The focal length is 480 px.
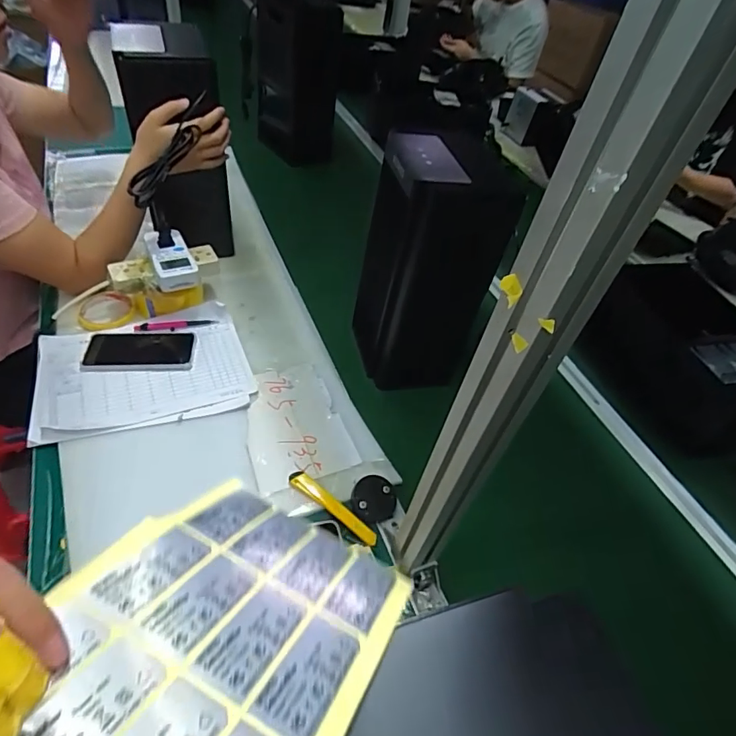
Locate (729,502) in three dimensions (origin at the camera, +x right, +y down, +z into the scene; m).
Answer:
(0.620, 0.231, 0.829)

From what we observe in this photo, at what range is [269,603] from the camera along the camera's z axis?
0.208 metres

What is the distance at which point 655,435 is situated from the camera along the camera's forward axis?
832 millimetres

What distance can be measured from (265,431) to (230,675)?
0.542m

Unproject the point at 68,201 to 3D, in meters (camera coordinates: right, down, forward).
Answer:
(-0.670, -0.372, 1.078)

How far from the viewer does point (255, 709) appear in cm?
16.6

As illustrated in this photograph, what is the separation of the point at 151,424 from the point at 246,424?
0.132m

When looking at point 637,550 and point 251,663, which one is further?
point 637,550

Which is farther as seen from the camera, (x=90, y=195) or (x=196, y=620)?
(x=90, y=195)

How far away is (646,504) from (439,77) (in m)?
1.786

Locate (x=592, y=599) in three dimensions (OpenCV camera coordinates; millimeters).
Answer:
(295, 304, 632)

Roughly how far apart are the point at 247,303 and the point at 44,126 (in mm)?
596

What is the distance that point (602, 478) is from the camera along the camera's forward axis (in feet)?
2.341

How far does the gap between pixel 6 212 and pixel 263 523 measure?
69.8 centimetres

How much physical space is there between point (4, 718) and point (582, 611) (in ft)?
2.179

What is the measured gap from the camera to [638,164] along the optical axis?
8.52 inches

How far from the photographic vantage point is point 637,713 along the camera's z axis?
56.0cm

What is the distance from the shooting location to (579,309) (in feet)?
0.937

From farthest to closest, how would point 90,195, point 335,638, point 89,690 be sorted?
point 90,195, point 335,638, point 89,690

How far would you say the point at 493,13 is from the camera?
6.769 feet

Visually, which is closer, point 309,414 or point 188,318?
point 309,414

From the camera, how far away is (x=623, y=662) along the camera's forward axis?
59.2 cm

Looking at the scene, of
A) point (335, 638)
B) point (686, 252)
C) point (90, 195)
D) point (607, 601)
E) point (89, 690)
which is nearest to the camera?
point (89, 690)
